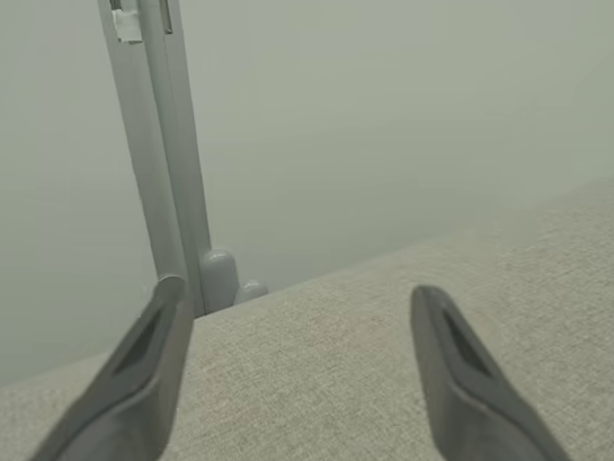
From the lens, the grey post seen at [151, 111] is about 510 millimetres away.
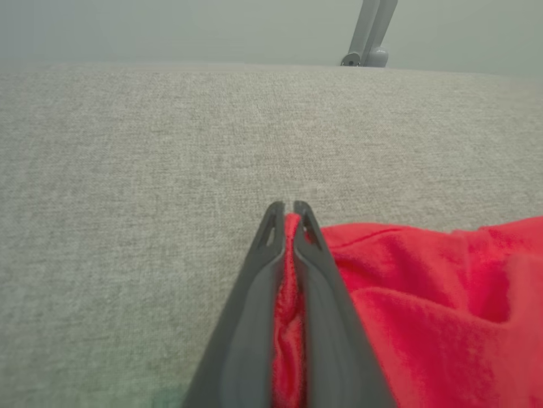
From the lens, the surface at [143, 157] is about 124 millimetres away.
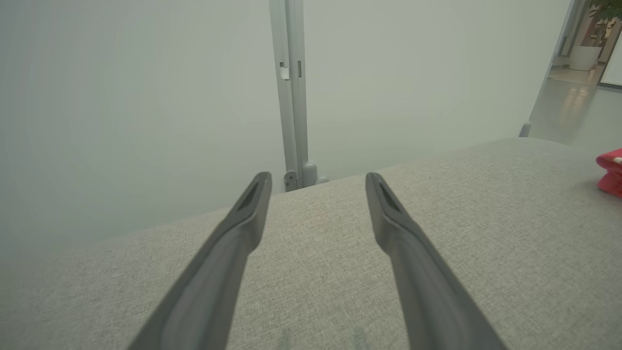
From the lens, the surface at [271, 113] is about 544 millimetres away.
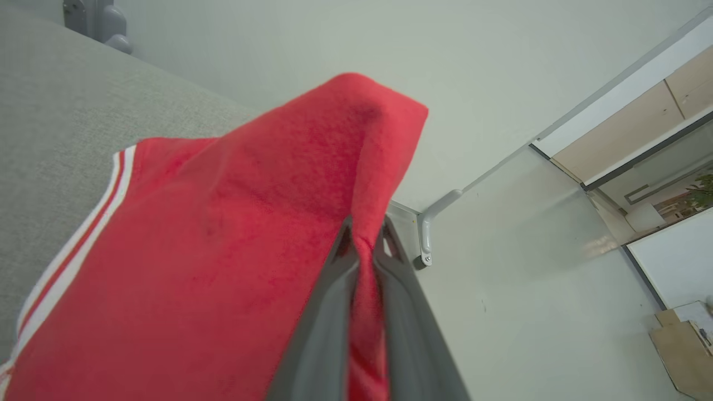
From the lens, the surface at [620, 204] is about 3498 millimetres away.
